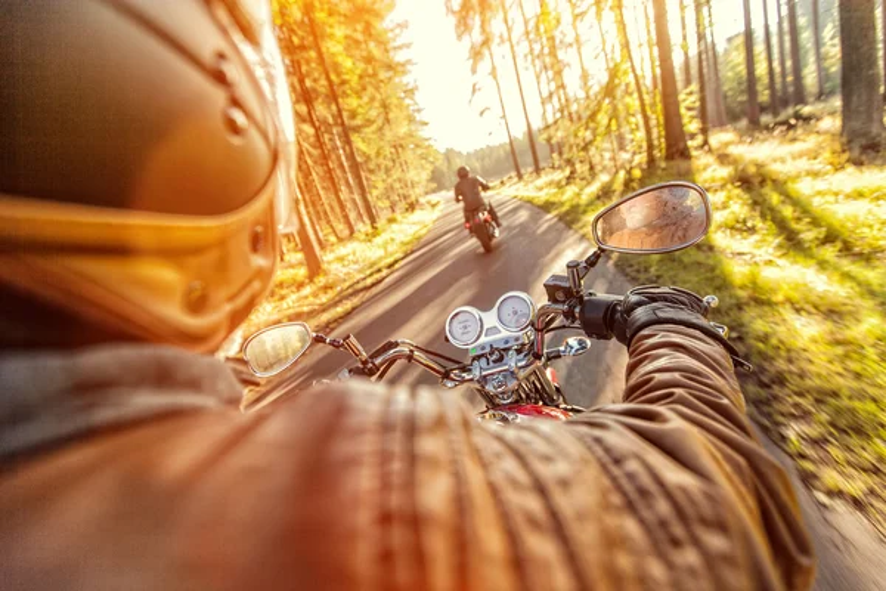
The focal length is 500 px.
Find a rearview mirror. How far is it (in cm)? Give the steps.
Location: (654, 219)
Opposite edges: (594, 234), (709, 207)
Size in pixels = sqrt((709 - 594)**2 + (234 - 207)**2) = 118 px
Actual size ~ 15.5 cm
Distance = focal length * actual size / size in pixels = 500 * 15.5 / 118 = 65.7 cm
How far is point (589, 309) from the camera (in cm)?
65.8
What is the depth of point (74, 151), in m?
0.424
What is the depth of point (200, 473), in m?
0.372
